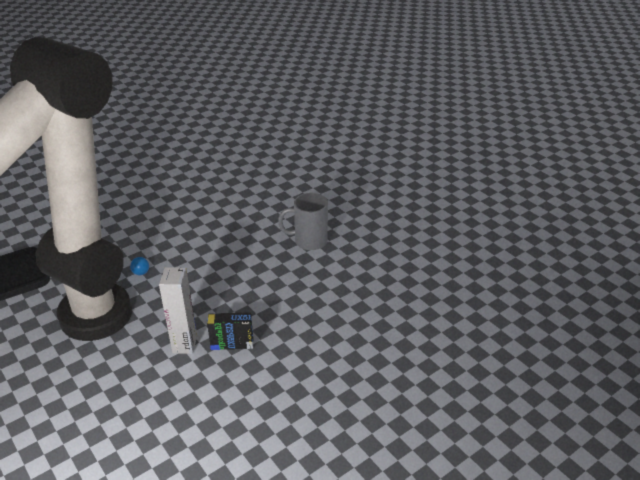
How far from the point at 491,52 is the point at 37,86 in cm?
174.0

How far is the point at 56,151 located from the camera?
45.09 inches

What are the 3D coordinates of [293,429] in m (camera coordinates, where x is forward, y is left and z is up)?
(1.178, 0.045, -0.324)

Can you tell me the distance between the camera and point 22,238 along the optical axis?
62.75 inches

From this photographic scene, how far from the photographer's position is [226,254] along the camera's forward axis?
5.074 ft

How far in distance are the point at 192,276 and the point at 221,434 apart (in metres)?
0.42

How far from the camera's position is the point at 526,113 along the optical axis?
2061 millimetres

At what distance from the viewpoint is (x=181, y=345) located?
4.264 ft

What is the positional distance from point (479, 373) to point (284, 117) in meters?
1.06

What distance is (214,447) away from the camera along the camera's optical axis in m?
1.15

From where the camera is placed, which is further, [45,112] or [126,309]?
[126,309]

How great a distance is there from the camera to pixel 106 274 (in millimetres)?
1288

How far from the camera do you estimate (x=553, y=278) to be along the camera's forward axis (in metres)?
1.48

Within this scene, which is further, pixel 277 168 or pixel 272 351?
pixel 277 168

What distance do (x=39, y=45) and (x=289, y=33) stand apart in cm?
156.1

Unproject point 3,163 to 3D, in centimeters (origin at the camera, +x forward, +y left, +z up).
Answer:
(112.2, 51.5, 12.5)
